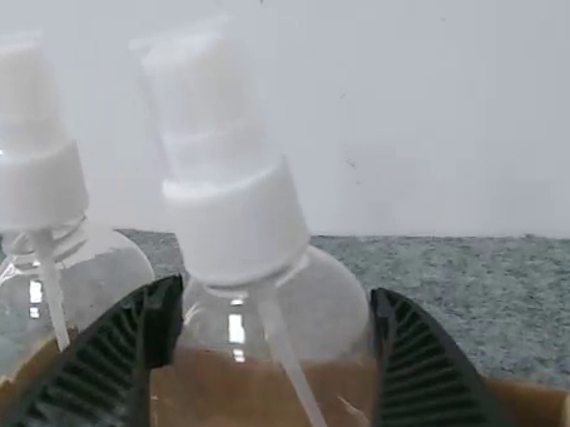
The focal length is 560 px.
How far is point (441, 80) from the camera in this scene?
0.811 feet

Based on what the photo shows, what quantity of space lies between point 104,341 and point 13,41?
10.69 inches

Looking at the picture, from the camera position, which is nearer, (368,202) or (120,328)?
(120,328)

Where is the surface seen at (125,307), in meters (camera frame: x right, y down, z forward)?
(-0.033, 0.019, 0.116)

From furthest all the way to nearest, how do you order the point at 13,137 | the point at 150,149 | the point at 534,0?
the point at 150,149
the point at 534,0
the point at 13,137

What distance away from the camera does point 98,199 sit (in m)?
0.355

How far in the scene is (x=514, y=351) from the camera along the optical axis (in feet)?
0.702

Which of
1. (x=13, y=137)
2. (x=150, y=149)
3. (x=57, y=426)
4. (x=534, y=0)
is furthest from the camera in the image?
(x=150, y=149)

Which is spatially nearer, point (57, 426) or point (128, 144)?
point (57, 426)

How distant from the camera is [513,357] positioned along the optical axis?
0.695ft

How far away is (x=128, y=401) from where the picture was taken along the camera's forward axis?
0.092 meters

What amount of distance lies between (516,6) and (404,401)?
0.186 m

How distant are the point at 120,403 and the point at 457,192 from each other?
21.5 cm

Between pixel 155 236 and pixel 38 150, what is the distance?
0.234 m

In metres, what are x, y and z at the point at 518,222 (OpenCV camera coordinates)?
(0.109, 0.004, 0.270)

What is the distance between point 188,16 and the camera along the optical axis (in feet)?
0.887

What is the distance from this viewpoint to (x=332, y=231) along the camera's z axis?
0.306 metres

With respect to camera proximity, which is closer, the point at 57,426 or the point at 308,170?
the point at 57,426

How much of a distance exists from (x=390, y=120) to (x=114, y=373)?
0.650ft

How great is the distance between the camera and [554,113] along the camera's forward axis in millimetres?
239

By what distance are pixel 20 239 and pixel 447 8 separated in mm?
187

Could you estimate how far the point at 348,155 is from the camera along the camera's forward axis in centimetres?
28.1

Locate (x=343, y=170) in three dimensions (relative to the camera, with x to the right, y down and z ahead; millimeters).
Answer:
(30, -22, 286)
